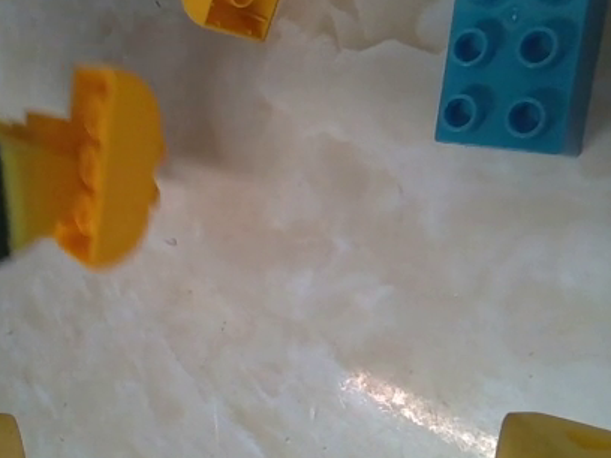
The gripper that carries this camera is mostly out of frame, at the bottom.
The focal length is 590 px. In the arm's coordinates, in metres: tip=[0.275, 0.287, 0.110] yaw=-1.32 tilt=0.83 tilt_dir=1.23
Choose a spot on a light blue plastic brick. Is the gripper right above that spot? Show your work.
Light blue plastic brick: at (526, 12)
Going straight down, the gripper lands at: (493, 337)
Gap right in the picture ~ 0.015 m
Gap up in the picture ~ 0.084 m
Picture right, in the arm's axes = (cos(yaw), sin(yaw)) = (cos(-1.32), sin(-1.32)) = (0.248, -0.969)
Picture up, in the arm's axes = (-sin(yaw), cos(yaw)) = (0.969, 0.248)
Move = gap right * picture right + gap up * picture up = 0.015 * (0.248, -0.969) + 0.084 * (0.969, 0.248) = (0.085, 0.006) m
New position = tip + move = (0.275, 0.287) + (0.085, 0.006) = (0.360, 0.293) m
Length of the move = sqrt(0.085**2 + 0.006**2) = 0.085 m
Lined up (within 0.02 m)? 0.085 >= 0.02, so no
